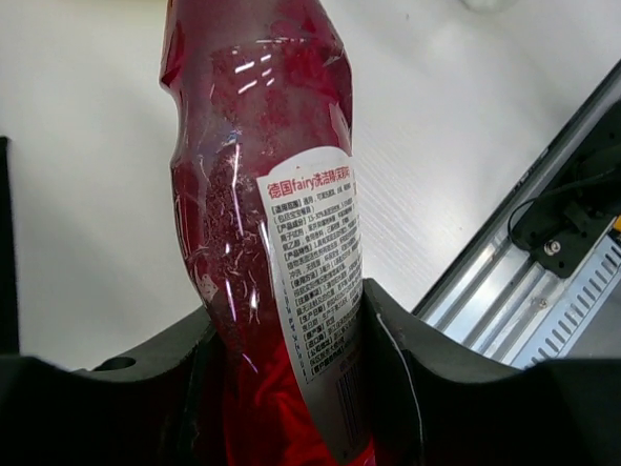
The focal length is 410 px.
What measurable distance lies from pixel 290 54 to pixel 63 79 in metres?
0.317

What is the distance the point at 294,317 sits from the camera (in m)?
0.093

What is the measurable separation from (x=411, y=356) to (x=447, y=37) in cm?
40.3

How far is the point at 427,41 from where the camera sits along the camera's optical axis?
0.393m

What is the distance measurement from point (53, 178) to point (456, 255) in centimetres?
34.7

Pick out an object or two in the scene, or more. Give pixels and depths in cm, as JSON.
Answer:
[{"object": "bottle", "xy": [251, 189], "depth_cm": 8.7}]

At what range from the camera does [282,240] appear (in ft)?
0.295

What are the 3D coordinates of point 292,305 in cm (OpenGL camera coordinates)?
(-0.4, -1.6, -9.2)

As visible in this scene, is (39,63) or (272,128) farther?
(39,63)

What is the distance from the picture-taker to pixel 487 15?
409 mm

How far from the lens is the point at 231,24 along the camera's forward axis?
91 millimetres

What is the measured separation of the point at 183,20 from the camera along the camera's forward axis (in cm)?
9.7

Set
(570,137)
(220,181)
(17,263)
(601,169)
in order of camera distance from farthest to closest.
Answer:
(570,137) → (601,169) → (17,263) → (220,181)

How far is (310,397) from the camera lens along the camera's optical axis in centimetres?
9.4

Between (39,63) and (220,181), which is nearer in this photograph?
(220,181)

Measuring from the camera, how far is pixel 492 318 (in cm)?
37.6

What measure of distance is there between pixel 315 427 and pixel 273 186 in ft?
0.185

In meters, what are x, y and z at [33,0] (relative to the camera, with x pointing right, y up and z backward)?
(-0.225, 0.188, -0.330)
